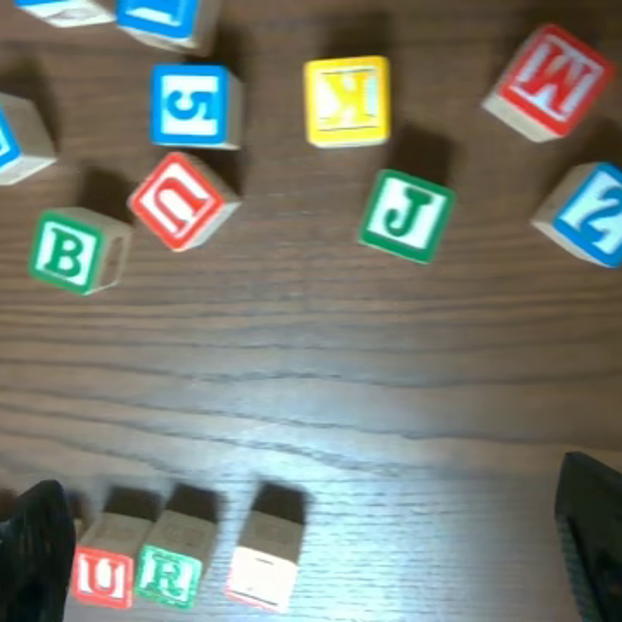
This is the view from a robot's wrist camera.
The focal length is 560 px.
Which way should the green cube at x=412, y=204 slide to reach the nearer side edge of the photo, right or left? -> Right
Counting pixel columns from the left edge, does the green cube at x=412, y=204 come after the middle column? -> Yes
